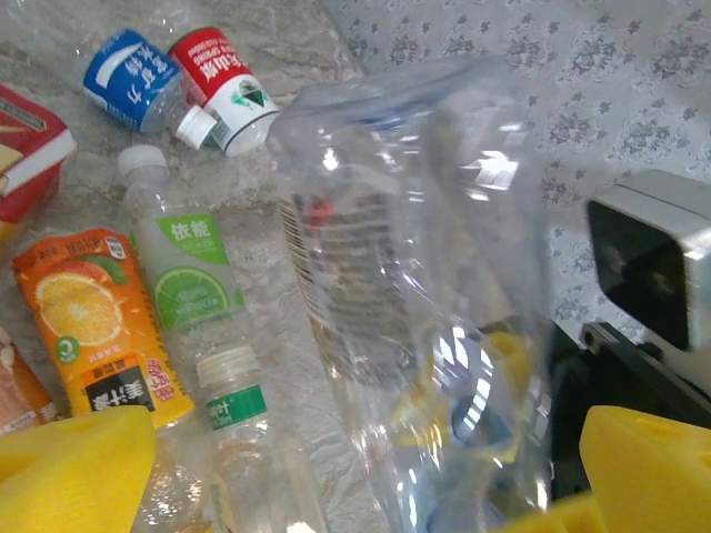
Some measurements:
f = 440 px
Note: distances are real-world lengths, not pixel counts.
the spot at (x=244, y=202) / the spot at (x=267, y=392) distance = 17.2 cm.
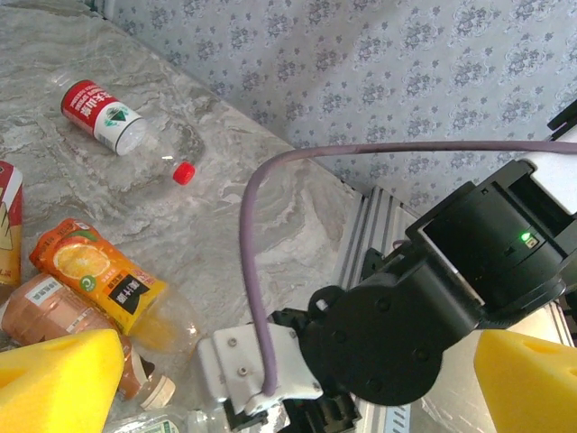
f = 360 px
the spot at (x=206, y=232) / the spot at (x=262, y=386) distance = 33.6 cm.
